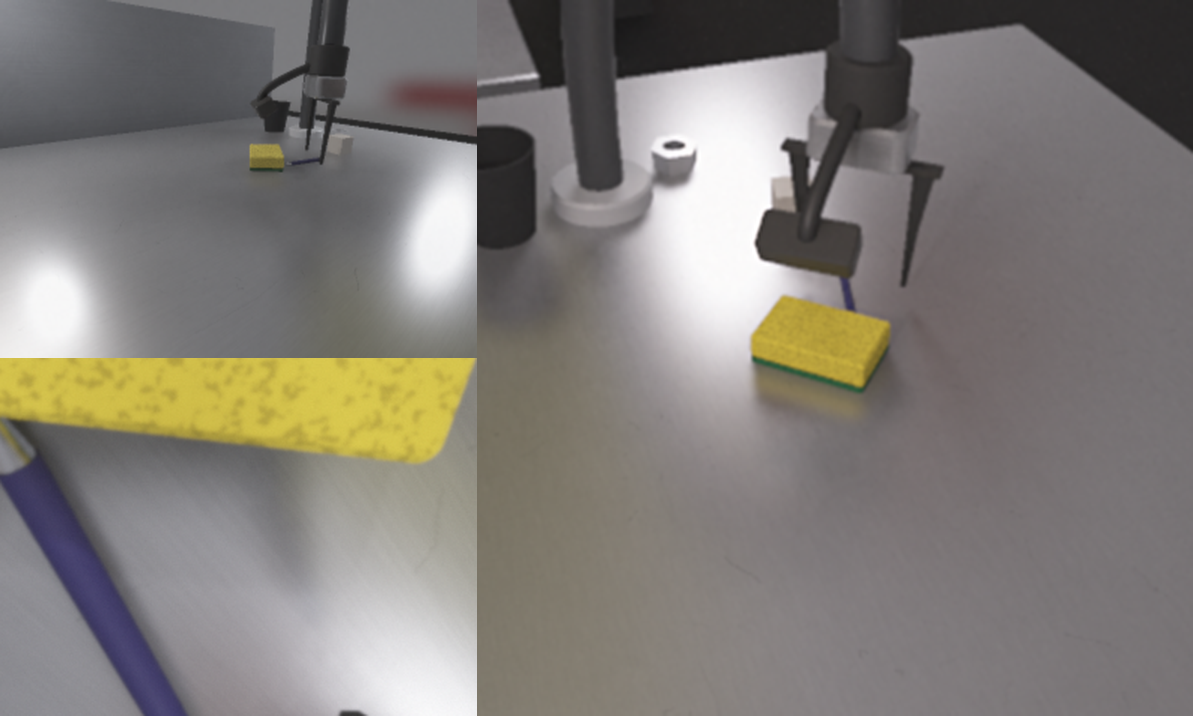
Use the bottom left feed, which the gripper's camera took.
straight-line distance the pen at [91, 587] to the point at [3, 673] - 33 millimeters
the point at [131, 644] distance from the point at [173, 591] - 12 millimeters
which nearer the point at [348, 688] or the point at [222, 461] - The point at [222, 461]
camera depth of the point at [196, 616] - 118 millimeters
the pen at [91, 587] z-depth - 103 millimeters
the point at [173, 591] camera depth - 115 millimeters
